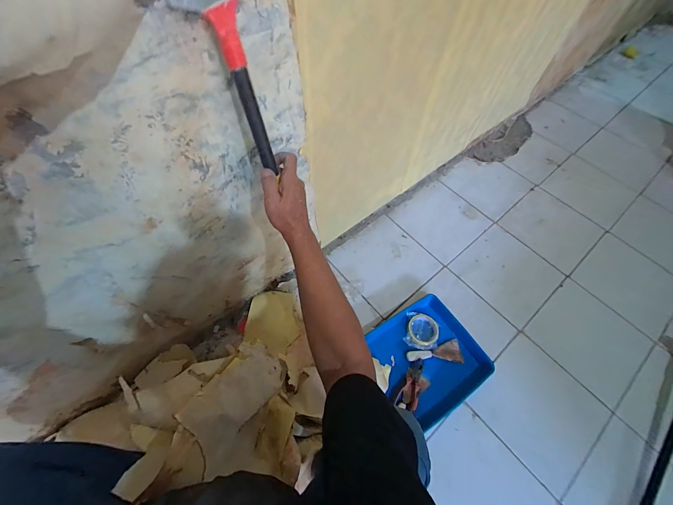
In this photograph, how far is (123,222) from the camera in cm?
47.0

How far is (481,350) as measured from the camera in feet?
2.958

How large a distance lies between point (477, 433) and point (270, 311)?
0.683 meters

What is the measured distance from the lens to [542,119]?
1.600 meters

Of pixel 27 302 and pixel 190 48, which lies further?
pixel 27 302

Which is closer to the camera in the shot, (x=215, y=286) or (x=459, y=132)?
(x=215, y=286)

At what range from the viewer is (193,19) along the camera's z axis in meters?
0.353

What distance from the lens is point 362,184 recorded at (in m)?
0.919

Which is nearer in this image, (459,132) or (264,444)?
(264,444)

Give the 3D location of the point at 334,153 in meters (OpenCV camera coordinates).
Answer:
(-0.004, -0.232, 0.714)

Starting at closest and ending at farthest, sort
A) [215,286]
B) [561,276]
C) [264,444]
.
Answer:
[264,444], [215,286], [561,276]

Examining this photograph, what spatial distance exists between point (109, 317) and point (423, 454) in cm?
61.5

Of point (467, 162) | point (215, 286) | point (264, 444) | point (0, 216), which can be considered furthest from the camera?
point (467, 162)

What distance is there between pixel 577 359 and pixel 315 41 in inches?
47.43

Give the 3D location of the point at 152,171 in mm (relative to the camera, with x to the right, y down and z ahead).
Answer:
(-270, -118, 445)

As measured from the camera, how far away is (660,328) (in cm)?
106.1

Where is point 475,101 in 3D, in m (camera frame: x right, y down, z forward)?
(0.498, -0.541, 1.086)

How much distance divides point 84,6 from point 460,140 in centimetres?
127.2

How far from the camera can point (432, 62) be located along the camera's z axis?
731mm

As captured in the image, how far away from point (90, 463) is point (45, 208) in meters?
0.451

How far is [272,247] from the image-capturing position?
825mm

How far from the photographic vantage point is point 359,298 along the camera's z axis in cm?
98.6

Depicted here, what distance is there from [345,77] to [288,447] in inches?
29.93
